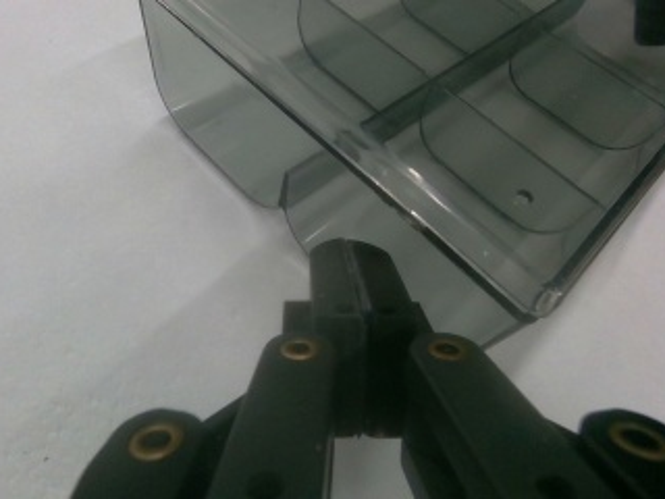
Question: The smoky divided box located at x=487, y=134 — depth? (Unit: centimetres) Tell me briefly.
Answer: About 16.8 cm from the camera.

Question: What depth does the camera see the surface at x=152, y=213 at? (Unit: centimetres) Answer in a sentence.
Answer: I'd estimate 12.7 cm.

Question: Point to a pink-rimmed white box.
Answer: The camera can't see the pink-rimmed white box from here.

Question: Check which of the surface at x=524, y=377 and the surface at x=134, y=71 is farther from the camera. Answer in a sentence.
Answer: The surface at x=134, y=71 is the farther one.

